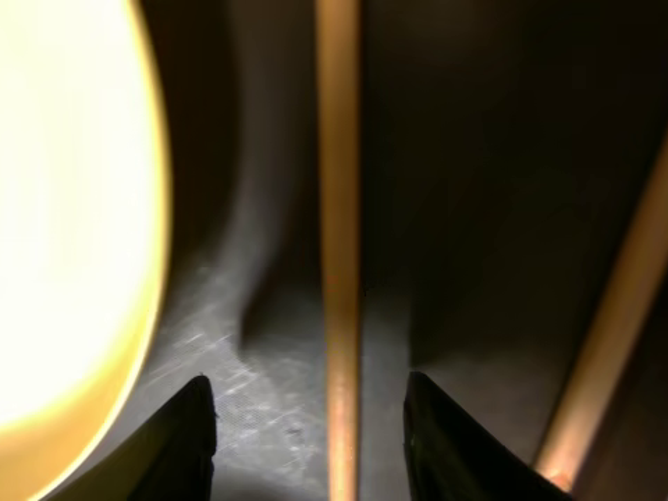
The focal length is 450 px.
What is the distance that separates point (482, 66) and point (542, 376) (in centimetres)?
6.9

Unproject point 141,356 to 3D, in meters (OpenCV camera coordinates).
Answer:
(-0.038, 0.021, 0.087)

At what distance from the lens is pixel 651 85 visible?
0.292 feet

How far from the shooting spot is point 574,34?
0.09 meters

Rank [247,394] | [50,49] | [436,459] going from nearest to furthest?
[436,459]
[50,49]
[247,394]

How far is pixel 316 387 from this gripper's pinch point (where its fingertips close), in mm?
14

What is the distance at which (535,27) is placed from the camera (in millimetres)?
87

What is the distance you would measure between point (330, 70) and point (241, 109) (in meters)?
0.02

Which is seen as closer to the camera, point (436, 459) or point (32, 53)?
point (436, 459)

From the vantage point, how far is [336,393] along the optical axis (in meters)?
0.11

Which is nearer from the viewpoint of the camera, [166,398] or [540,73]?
[540,73]

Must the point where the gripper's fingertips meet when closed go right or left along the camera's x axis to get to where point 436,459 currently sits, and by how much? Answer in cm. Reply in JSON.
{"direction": "right", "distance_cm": 2.2}

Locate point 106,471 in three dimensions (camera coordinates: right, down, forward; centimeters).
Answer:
(-3.1, 3.0, 5.9)

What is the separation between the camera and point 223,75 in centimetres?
9.1

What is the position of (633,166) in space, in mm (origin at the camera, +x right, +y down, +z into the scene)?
(59, -17, 93)

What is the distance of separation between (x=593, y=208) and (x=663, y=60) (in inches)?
1.14

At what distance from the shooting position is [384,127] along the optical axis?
0.09m

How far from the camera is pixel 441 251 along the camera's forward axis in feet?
0.32

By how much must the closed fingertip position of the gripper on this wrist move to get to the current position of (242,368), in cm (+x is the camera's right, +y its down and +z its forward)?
(-1.5, -0.6, 1.3)

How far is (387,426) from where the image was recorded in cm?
11.1

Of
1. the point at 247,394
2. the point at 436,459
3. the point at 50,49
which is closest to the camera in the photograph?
the point at 436,459

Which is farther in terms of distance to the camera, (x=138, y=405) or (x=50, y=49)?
(x=138, y=405)

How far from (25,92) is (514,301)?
0.11 metres

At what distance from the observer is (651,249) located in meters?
0.10
